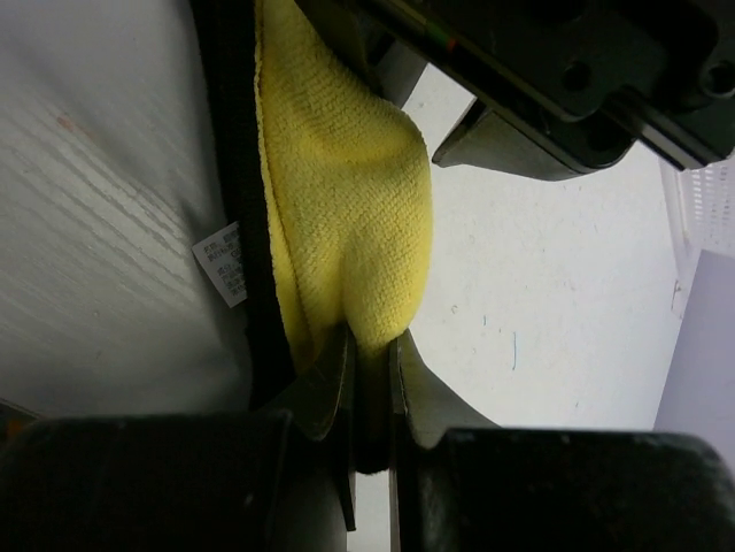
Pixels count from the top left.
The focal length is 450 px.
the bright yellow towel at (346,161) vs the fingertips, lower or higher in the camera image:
Higher
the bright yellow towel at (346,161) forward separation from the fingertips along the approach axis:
0.9 in
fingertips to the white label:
2.2 in
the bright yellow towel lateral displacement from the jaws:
Left by 0.3 in
